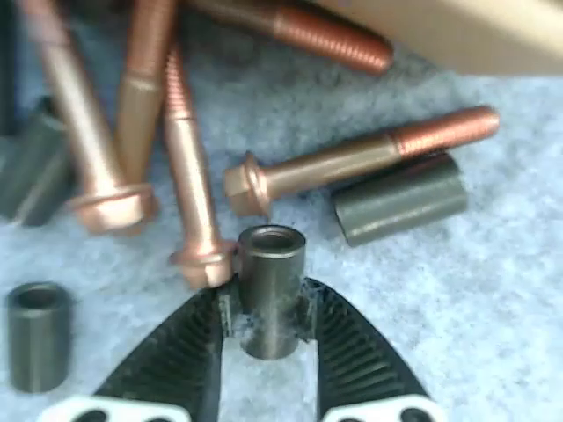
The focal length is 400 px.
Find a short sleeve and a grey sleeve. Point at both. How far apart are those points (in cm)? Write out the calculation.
Short sleeve: at (38, 334), depth ~ 12.7 cm
Grey sleeve: at (400, 200), depth ~ 11.5 cm
Offset across the image ~ 12.1 cm
Depth offset = 12.7 - 11.5 = 1.2 cm
Straight-line distance = sqrt(offset across the image**2 + depth offset**2) = sqrt(12.1**2 + 1.2**2) = 12.2 cm
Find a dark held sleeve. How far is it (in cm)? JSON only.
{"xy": [272, 258], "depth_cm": 10.1}
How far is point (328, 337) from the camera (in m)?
0.099
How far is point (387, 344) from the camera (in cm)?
9.4
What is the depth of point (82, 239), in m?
0.131
